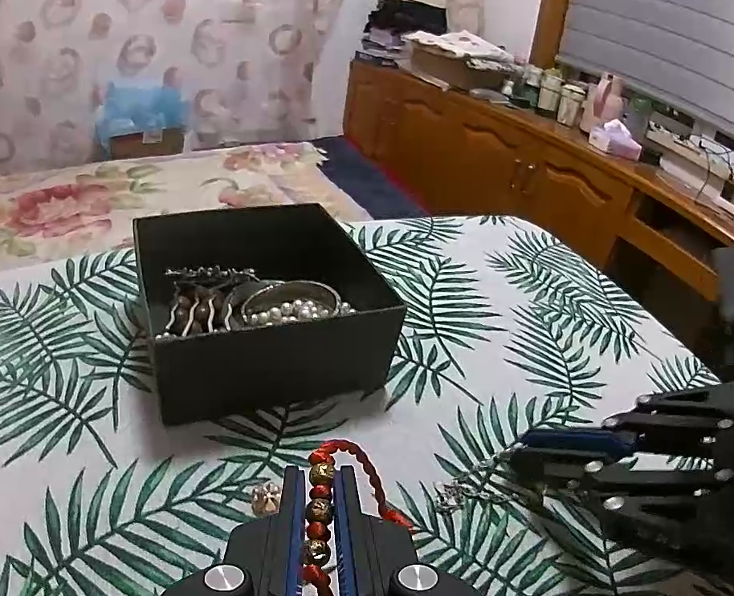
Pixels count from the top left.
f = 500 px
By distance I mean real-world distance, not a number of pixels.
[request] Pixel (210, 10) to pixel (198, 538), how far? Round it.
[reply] approximately 215 cm
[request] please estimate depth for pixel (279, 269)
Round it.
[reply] approximately 34 cm
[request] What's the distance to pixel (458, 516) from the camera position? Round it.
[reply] approximately 22 cm
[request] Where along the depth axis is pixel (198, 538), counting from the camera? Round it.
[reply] approximately 18 cm
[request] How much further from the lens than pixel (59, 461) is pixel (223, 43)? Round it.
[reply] approximately 168 cm
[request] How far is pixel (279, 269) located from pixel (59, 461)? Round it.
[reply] approximately 20 cm
